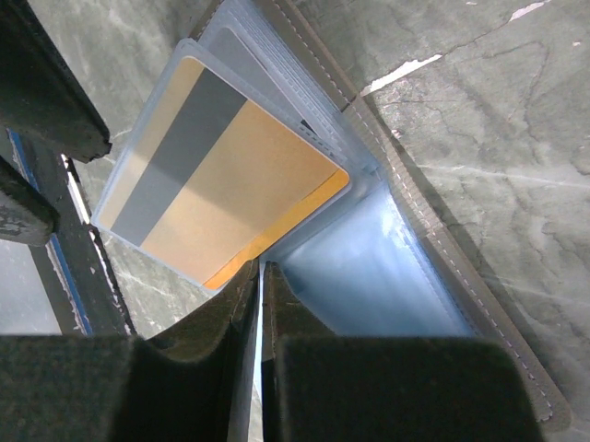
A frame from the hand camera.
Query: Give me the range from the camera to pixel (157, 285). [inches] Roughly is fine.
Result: Approx. 9 in.
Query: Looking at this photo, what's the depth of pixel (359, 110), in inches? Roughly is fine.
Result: Approx. 5 in.
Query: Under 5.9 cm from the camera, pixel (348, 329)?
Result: No.
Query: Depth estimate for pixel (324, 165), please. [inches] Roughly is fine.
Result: Approx. 4 in.
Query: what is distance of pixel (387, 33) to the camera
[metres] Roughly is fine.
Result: Approx. 0.11 m.
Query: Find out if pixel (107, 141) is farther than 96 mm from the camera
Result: Yes.
